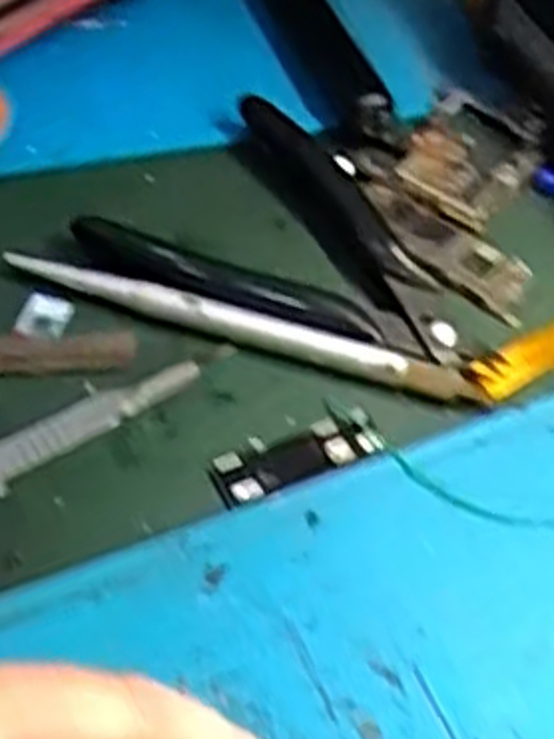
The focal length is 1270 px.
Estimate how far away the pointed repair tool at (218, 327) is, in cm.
33.9
